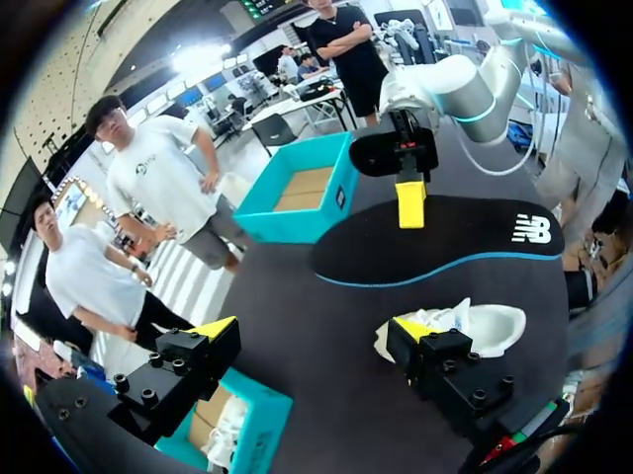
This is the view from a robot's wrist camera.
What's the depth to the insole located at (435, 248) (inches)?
5.0 in
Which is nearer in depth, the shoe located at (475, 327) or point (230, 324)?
point (230, 324)
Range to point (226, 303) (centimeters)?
60.1 cm
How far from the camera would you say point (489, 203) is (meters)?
0.118 m
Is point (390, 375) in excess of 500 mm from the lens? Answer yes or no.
no
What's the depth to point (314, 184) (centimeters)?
75.5 cm
